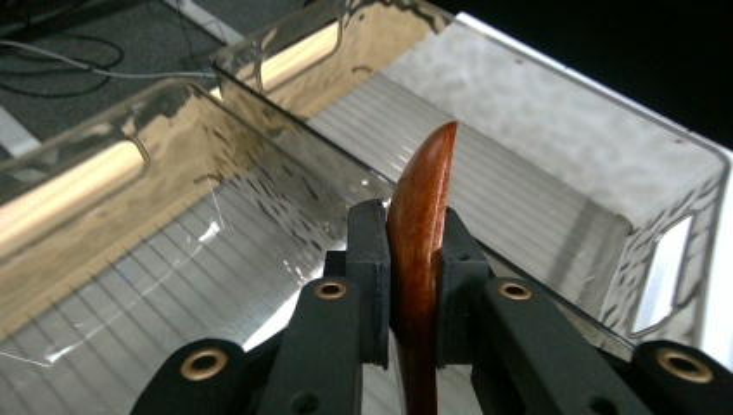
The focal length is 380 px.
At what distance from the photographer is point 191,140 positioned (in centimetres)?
21.5

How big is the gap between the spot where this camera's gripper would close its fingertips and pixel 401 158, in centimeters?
17.1

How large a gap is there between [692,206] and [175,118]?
28.9cm

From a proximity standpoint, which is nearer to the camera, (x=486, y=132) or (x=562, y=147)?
(x=562, y=147)

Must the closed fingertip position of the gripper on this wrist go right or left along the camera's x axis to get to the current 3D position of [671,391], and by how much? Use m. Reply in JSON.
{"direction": "right", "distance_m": 0.032}

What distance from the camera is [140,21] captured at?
1.405 meters

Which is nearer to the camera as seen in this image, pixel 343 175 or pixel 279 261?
pixel 343 175

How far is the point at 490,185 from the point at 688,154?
0.116 meters

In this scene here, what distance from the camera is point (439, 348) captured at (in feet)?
0.256

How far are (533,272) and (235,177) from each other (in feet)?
0.657

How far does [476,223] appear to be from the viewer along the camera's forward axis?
0.254 m

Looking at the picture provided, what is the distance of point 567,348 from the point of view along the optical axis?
2.20 inches

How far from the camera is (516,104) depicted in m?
0.271

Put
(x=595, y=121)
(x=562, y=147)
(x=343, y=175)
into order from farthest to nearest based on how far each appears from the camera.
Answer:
(x=562, y=147) → (x=595, y=121) → (x=343, y=175)

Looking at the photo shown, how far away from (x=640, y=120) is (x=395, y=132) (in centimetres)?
16.0

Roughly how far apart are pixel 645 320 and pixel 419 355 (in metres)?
0.160

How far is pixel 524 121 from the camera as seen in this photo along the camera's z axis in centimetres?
27.5

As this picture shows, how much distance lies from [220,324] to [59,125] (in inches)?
49.51

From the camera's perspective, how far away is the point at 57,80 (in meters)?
1.187

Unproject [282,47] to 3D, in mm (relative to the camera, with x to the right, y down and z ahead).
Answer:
(-55, -106, 247)

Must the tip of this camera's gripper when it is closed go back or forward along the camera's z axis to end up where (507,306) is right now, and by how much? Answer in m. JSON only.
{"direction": "back", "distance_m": 0.047}

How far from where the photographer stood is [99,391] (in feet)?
0.570

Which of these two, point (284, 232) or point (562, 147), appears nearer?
point (284, 232)

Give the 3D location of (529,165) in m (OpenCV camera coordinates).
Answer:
(0.126, -0.033, 0.290)

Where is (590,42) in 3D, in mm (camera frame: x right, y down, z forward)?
(201, -148, 334)

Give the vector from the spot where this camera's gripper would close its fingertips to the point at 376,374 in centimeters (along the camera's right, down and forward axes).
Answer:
(-0.5, 7.8, 7.9)

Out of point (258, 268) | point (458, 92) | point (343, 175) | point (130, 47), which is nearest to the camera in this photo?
point (343, 175)
